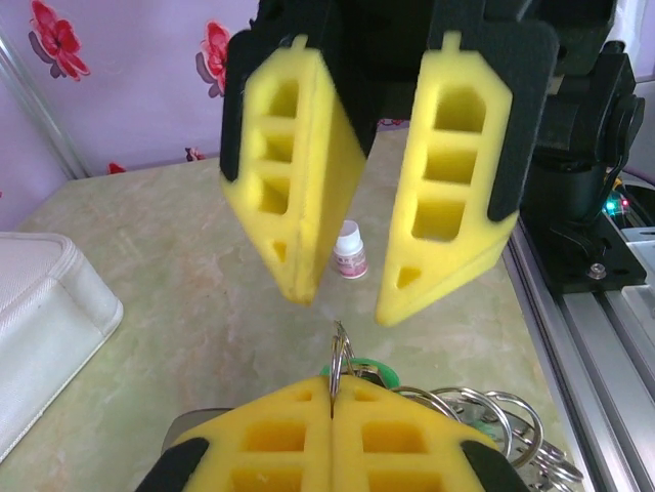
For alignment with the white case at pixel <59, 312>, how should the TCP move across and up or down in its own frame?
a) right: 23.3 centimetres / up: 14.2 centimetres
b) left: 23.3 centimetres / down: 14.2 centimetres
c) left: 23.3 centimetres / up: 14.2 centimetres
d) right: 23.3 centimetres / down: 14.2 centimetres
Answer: b
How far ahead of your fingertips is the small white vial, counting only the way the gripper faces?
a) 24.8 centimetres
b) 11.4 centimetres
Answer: a
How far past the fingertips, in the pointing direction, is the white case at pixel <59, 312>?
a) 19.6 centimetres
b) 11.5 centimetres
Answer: a
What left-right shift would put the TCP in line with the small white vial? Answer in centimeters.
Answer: right: 1.4 centimetres
